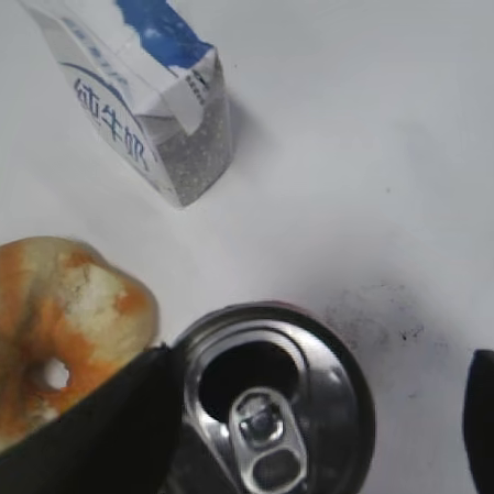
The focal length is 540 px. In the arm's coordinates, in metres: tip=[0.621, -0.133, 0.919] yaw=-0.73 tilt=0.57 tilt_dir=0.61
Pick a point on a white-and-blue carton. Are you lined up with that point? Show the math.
White-and-blue carton: pixel (143, 99)
Where the gripper would land: (315, 392)
Offset right in the image ≈ -0.053 m
Offset up in the image ≈ 0.095 m
Image right, in the arm's axes = (cos(yaw), sin(yaw)) = (cos(-0.73), sin(-0.73)) = (0.745, -0.667)
Image up, in the arm's axes = (-sin(yaw), cos(yaw)) = (0.667, 0.745)
Move = offset right · image right + offset up · image up = -0.053 · (0.745, -0.667) + 0.095 · (0.667, 0.745) = (0.024, 0.106) m
Goal = tip + move = (0.621, -0.133) + (0.024, 0.106) = (0.645, -0.027) m
Distance to move = √(0.024² + 0.106²) = 0.109 m
Lined up (within 0.02 m)? 0.109 ≥ 0.02, so no
